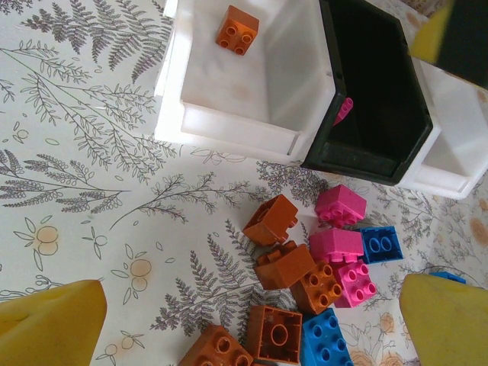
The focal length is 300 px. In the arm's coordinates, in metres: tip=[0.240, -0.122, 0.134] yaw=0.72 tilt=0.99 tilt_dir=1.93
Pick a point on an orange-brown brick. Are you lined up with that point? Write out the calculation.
Orange-brown brick: at (317, 290)
Spot straight below the gripper: (163, 308)
Gap right in the image ≈ 0.110 m
Gap up in the image ≈ 0.014 m
Image right, in the arm's axes = (cos(yaw), sin(yaw)) = (cos(0.72), sin(0.72)) = (0.752, 0.659)
Image up, in the arm's axes = (-sin(yaw), cos(yaw)) = (-0.659, 0.752)
Move = gap right × image right + gap up × image up = 0.110 × (0.752, 0.659) + 0.014 × (-0.659, 0.752) = (0.073, 0.083) m
Target = tip + move = (0.240, -0.122) + (0.073, 0.083) = (0.313, -0.039) m
Distance to move = √(0.073² + 0.083²) = 0.111 m
Lined up (within 0.02 m)? 0.111 ≥ 0.02, so no
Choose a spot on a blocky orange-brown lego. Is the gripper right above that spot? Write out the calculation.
Blocky orange-brown lego: at (239, 27)
Spot straight below the gripper: (163, 308)
Gap right in the image ≈ 0.033 m
Gap up in the image ≈ 0.238 m
Image right, in the arm's axes = (cos(yaw), sin(yaw)) = (cos(0.72), sin(0.72)) = (0.752, 0.659)
Image up, in the arm's axes = (-sin(yaw), cos(yaw)) = (-0.659, 0.752)
Move = gap right × image right + gap up × image up = 0.033 × (0.752, 0.659) + 0.238 × (-0.659, 0.752) = (-0.132, 0.201) m
Target = tip + move = (0.240, -0.122) + (-0.132, 0.201) = (0.108, 0.079) m
Distance to move = √((-0.132)² + 0.201²) = 0.240 m
Lined up (within 0.02 m)? 0.240 ≥ 0.02, so no
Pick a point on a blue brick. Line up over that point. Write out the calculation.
Blue brick: at (380, 240)
Spot straight below the gripper: (163, 308)
Gap right in the image ≈ 0.187 m
Gap up in the image ≈ 0.060 m
Image right, in the arm's axes = (cos(yaw), sin(yaw)) = (cos(0.72), sin(0.72)) = (0.752, 0.659)
Image up, in the arm's axes = (-sin(yaw), cos(yaw)) = (-0.659, 0.752)
Move = gap right × image right + gap up × image up = 0.187 × (0.752, 0.659) + 0.060 × (-0.659, 0.752) = (0.101, 0.168) m
Target = tip + move = (0.240, -0.122) + (0.101, 0.168) = (0.341, 0.046) m
Distance to move = √(0.101² + 0.168²) = 0.196 m
Lined up before moving (within 0.02 m)? 0.196 ≥ 0.02, so no
